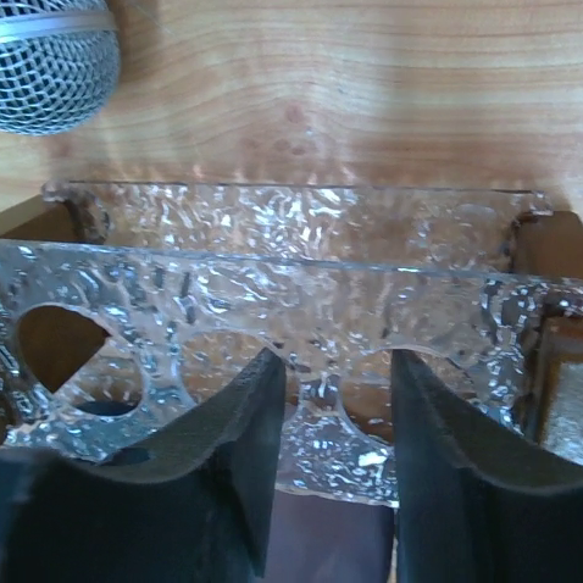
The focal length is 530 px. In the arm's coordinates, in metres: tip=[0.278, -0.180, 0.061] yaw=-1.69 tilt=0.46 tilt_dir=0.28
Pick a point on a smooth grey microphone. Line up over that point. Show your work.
Smooth grey microphone: pixel (18, 55)
Where the gripper would land: (337, 356)
Gap right in the picture ≈ -0.082 m
Gap up in the picture ≈ 0.076 m
Picture right, in the arm's axes = (cos(yaw), sin(yaw)) = (cos(-1.69), sin(-1.69)) = (-0.119, -0.993)
Picture up, in the arm's axes = (-sin(yaw), cos(yaw)) = (0.993, -0.119)
Move = gap right × picture right + gap up × picture up = -0.082 × (-0.119, -0.993) + 0.076 × (0.993, -0.119) = (0.085, 0.072) m
New position = tip + move = (0.278, -0.180) + (0.085, 0.072) = (0.363, -0.108) m
Distance to move = √(0.085² + 0.072²) = 0.111 m
Lined up before the move (within 0.02 m)? 0.111 ≥ 0.02, so no
